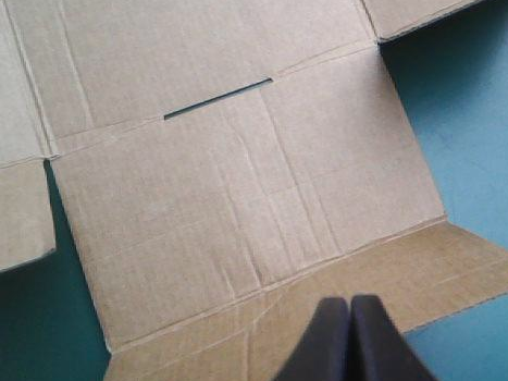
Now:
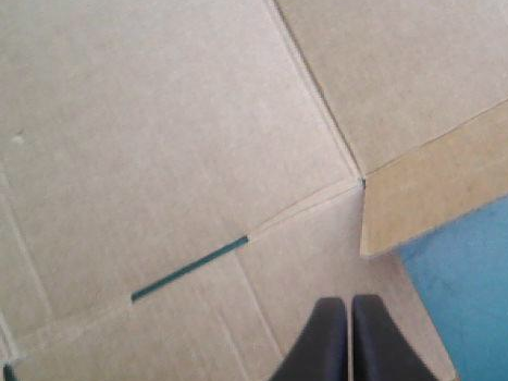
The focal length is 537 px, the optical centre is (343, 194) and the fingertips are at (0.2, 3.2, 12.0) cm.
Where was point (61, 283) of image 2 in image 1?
[103, 98]
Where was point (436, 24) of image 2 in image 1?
out of view
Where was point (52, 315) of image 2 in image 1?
[92, 123]
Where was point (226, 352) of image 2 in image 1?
[244, 168]
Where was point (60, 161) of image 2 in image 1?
out of view
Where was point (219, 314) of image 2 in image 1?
[240, 137]
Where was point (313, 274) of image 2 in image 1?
[327, 115]
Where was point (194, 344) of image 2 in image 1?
[216, 159]
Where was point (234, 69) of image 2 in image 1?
out of view
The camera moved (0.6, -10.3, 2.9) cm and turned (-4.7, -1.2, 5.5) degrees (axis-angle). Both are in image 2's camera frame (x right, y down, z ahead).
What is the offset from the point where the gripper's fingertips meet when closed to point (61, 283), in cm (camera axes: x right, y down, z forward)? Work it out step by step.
In image 1: (103, 98)
Lens distortion: small
Corrected for the turn = (103, 98) rotated by (4.7, 1.2, -5.5) degrees = (102, 76)
Disparity in y = 76 - 283 = -207 px
Pixels from centre = 76 - 194 = -118 px
Depth = (focal length * move down - pixels from centre * move ahead) / disparity = (537 * (-10.3) - (-118) * 2.9) / (-207) = (-5531.1 - (-342.2)) / (-207) = -5188.9 / (-207) = 25.1 cm
Right of the camera: about -13.0 cm
Down from the camera: about 4.1 cm
From the fingertips = (right, down, depth) - fingertips = (-13.0, 4.1, 25.1) - (0.2, 3.2, 12.0) = (-13.2, 0.9, 13.1) cm
Would the fingertips close on that exact spot? no
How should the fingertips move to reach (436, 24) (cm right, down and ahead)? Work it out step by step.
In image 1: out of view, so can't triangulate
Estimated depth: about 26.9 cm
Right of the camera = (x - centre x) * depth / focal length = (436 - 343) * 26.9 / 537 = 4.7 cm
Down from the camera = (y - centre y) * depth / focal length = (24 - 194) * 26.9 / 537 = -8.5 cm
From the fingertips = (right, down, depth) - fingertips = (4.7, -8.5, 26.9) - (0.2, 3.2, 12.0) = (4.5, -11.7, 14.9) cm
Would the fingertips close on that exact spot? no
